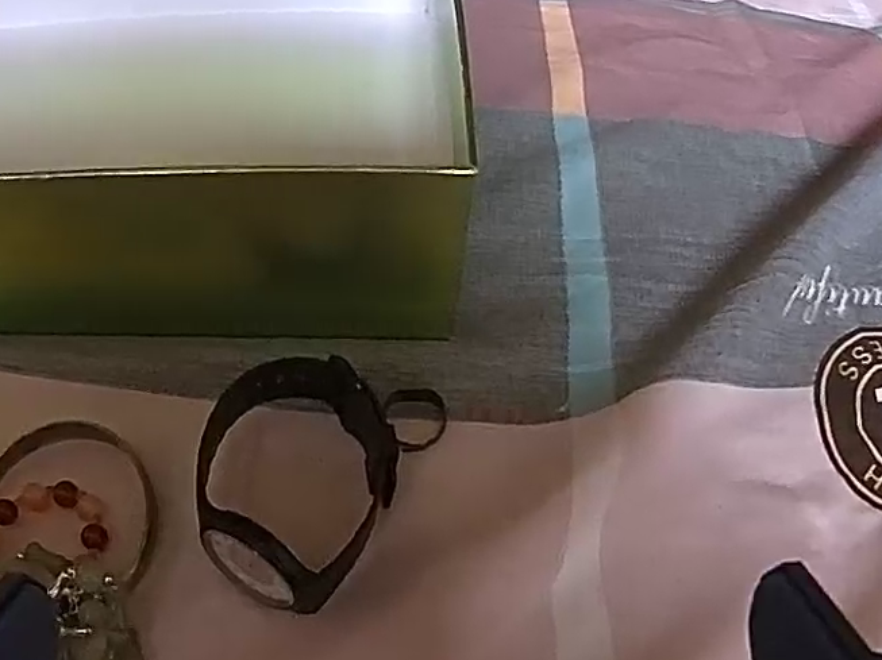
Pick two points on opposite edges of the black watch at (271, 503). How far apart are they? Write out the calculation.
Physical span ~ 7.1 cm
Endpoints: (224, 574), (357, 374)
Span in pixels = sqrt((357 - 224)**2 + (574 - 374)**2) = 240 px
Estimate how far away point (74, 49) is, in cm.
36.7
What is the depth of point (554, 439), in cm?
24.8
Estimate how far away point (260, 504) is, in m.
0.231
